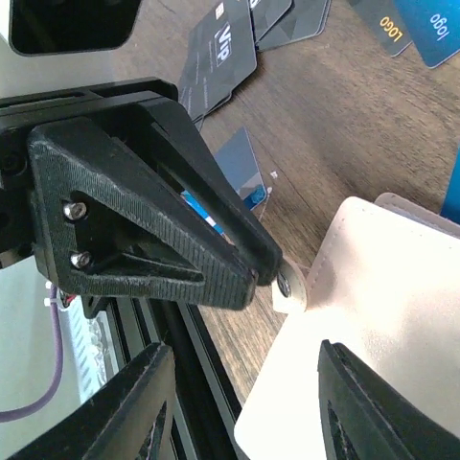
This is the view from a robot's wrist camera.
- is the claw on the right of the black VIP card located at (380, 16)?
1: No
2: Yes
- 1: No
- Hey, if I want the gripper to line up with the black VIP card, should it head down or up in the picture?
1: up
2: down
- 1: up
